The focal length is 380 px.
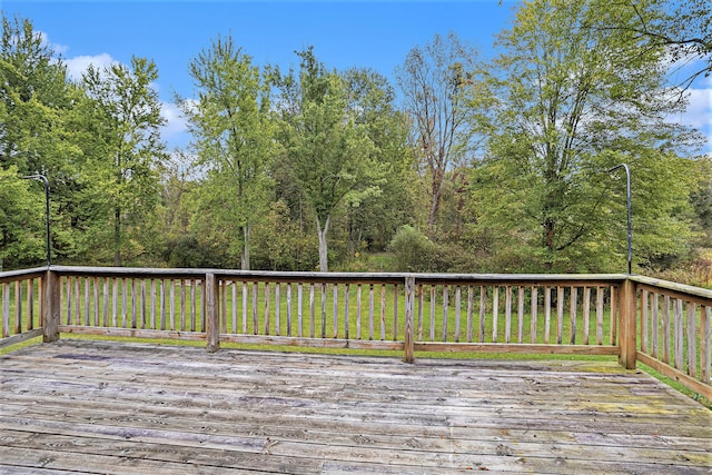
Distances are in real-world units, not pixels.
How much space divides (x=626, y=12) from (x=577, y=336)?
16.6 ft

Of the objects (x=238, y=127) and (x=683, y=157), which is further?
(x=238, y=127)

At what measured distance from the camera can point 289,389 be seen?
9.19 feet

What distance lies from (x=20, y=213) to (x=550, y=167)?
1206 centimetres

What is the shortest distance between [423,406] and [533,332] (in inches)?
57.9

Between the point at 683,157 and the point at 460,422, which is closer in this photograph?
the point at 460,422

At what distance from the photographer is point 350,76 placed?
616 inches

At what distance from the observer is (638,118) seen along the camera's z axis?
286 inches

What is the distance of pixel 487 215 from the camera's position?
863 centimetres

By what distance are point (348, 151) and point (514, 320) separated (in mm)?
6876

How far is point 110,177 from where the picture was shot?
33.8 feet

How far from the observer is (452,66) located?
46.5 ft

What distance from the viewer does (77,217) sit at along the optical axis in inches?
445

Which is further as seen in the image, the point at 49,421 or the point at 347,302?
the point at 347,302

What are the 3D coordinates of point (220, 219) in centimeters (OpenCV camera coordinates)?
(-385, -51, 1093)

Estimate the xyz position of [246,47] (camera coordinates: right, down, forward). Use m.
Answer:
(-3.11, -5.40, 10.90)

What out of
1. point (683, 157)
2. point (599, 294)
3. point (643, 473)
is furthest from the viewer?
point (683, 157)

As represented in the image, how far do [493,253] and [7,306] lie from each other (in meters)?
9.72

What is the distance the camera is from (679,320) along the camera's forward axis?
285 cm

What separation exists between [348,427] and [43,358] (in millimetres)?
3098

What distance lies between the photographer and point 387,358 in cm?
360

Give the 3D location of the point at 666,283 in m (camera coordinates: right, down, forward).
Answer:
(2.40, 0.35, 2.97)

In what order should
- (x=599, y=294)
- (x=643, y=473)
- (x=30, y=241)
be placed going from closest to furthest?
(x=643, y=473)
(x=599, y=294)
(x=30, y=241)
